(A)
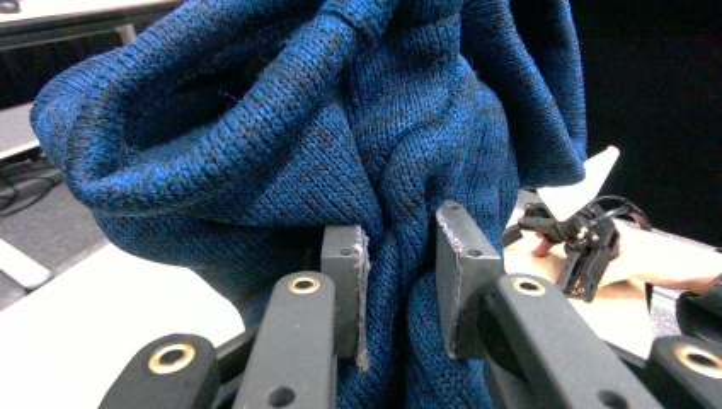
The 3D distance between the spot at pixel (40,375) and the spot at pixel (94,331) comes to 5.0cm.
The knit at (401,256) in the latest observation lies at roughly 9.3cm from the camera.
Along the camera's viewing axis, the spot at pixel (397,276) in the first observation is 9.3cm out.
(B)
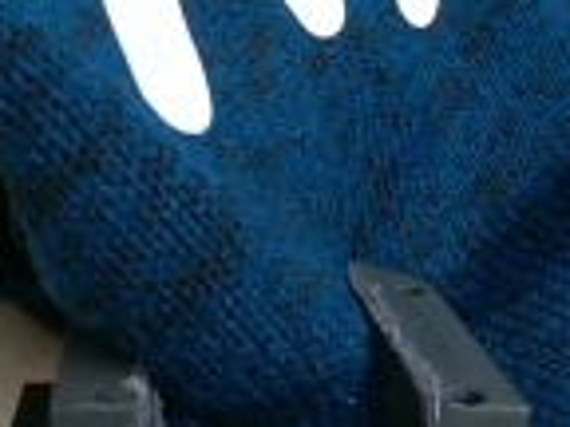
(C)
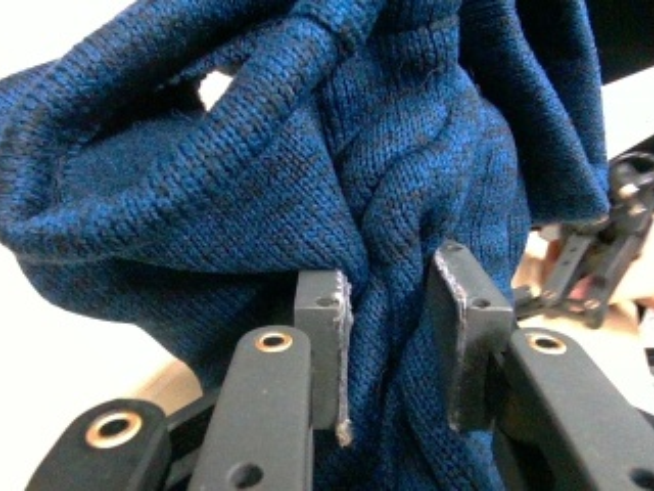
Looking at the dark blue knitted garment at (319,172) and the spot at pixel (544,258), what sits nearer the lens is the dark blue knitted garment at (319,172).
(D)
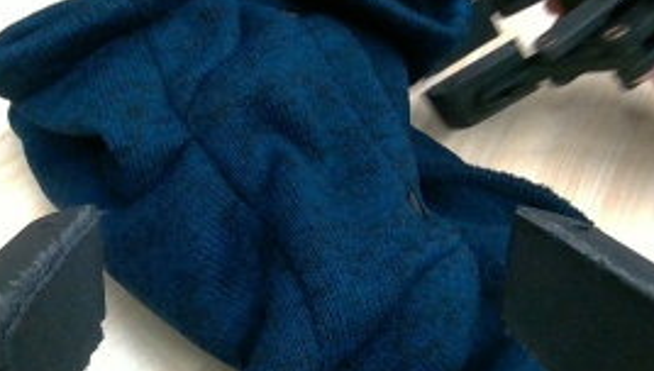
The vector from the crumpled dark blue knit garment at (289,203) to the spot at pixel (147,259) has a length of 4.8cm.
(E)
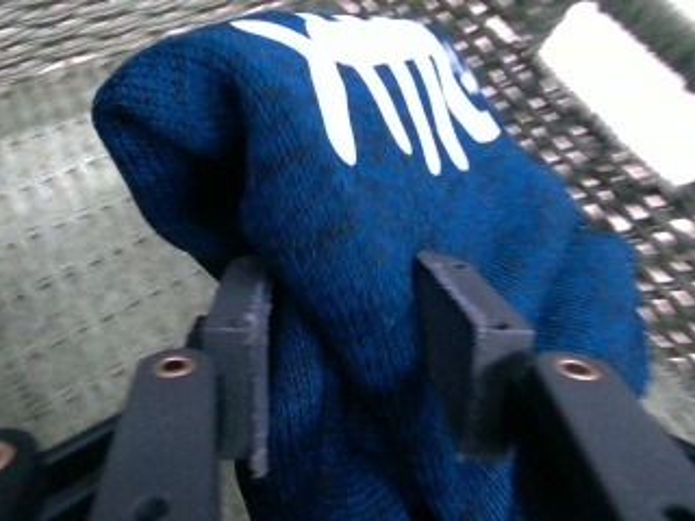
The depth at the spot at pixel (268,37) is 9.5cm.
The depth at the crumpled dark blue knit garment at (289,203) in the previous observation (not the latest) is 15.2cm.
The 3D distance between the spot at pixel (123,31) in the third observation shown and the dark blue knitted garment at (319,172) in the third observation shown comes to 4.2cm.
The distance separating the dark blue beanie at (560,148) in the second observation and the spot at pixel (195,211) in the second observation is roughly 5.5cm.
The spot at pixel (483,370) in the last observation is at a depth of 7.5cm.
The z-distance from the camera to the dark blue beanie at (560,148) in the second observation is 11.2cm.
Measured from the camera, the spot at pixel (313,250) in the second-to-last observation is 14.7cm away.
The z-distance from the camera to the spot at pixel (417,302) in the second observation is 9.2cm.
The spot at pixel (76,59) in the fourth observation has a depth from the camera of 16.5cm.
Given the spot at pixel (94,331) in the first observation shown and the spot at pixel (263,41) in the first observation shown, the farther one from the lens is the spot at pixel (94,331) in the first observation shown.
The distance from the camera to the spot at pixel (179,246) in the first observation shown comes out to 8.7cm.
